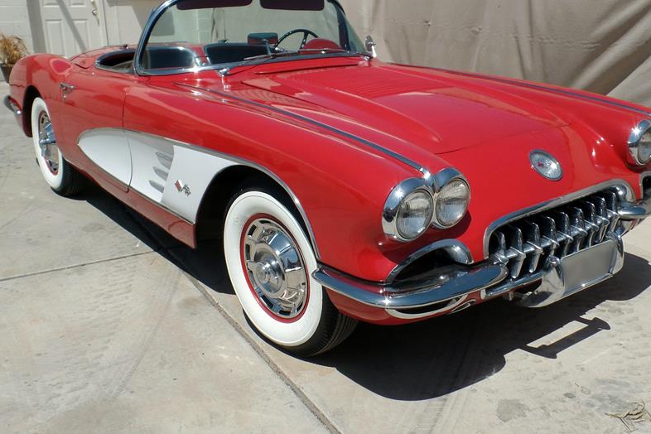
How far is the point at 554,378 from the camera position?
8.18 ft

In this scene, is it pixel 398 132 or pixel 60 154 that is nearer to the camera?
pixel 398 132

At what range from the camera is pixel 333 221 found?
217 cm

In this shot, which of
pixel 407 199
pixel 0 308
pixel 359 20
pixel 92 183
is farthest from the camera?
pixel 359 20

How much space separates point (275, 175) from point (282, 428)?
89 centimetres

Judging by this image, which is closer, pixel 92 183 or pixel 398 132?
pixel 398 132

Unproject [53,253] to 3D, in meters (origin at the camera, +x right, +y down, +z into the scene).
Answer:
(-1.54, 0.20, 3.74)

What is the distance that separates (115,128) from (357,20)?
4865 millimetres

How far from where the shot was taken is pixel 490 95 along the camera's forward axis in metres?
3.16

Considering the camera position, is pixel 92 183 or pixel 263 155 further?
pixel 92 183

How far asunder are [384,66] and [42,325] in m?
2.22

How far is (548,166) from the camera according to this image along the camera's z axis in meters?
2.53

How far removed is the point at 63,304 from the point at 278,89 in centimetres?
144

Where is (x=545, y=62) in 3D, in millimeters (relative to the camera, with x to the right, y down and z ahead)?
(1804, -1267, 5307)

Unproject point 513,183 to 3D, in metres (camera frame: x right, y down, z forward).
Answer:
(0.69, -0.12, 2.38)

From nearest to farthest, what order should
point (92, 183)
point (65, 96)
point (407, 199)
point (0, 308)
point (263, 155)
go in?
point (407, 199), point (263, 155), point (0, 308), point (65, 96), point (92, 183)

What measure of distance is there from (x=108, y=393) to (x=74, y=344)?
0.43m

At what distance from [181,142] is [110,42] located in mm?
9065

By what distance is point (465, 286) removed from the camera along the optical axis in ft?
6.89

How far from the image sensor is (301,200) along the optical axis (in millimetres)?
2266

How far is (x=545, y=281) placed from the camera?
239cm

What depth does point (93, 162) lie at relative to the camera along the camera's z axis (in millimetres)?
3768

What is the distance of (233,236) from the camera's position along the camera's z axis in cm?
280
